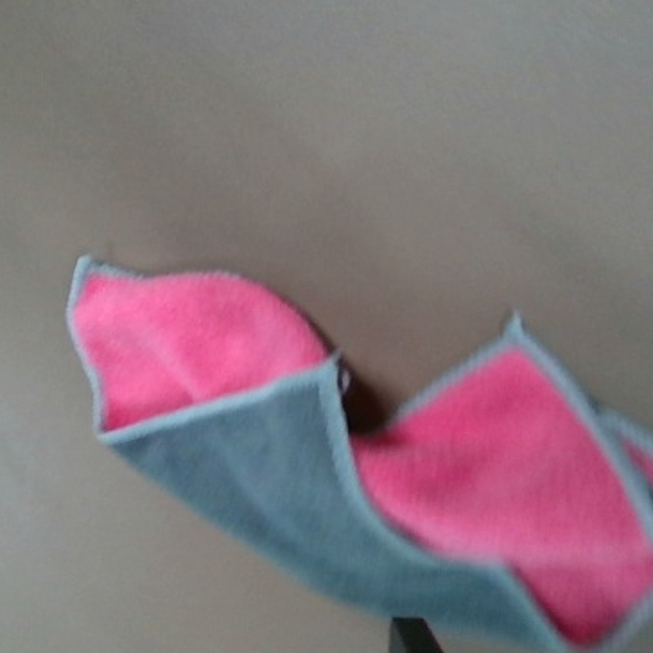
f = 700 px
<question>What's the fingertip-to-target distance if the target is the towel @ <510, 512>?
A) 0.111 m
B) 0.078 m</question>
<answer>A</answer>
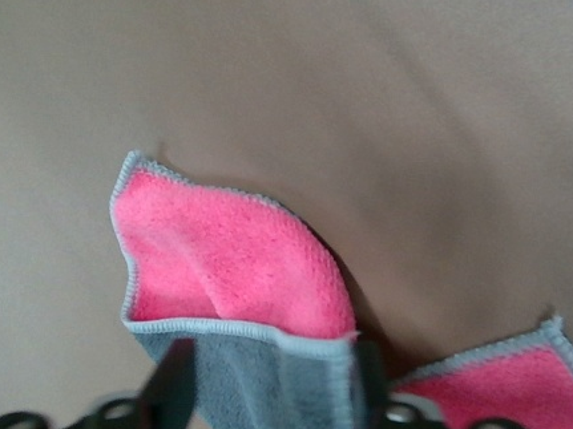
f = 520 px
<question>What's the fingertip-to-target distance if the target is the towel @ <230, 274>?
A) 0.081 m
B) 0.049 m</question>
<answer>B</answer>
